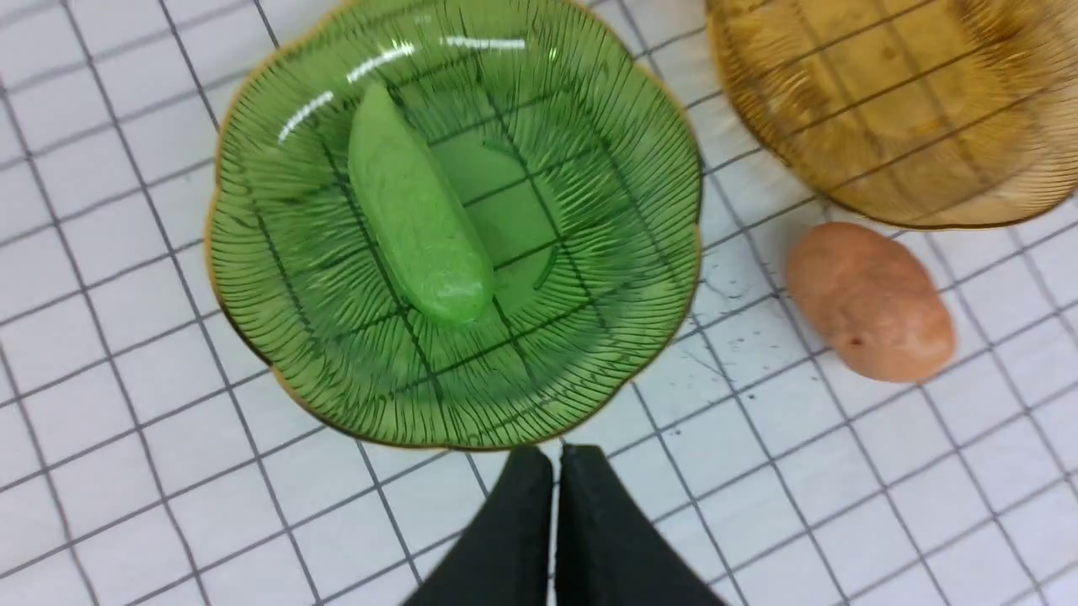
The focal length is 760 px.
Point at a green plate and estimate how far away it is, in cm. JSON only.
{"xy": [552, 124], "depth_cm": 43.1}
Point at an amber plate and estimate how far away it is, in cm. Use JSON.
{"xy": [907, 95], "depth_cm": 45.8}
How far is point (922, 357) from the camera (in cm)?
36.7
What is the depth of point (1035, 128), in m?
0.452
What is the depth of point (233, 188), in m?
0.385
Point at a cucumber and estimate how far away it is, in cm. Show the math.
Location: (435, 255)
Edges: (358, 108), (468, 322)
Size in the image = sqrt((468 - 358)^2 + (322 - 108)^2) = 241 px
Real size: about 12.1 cm
Depth = focal length * real size / size in the image = 760 * 12.1 / 241 = 38.2 cm
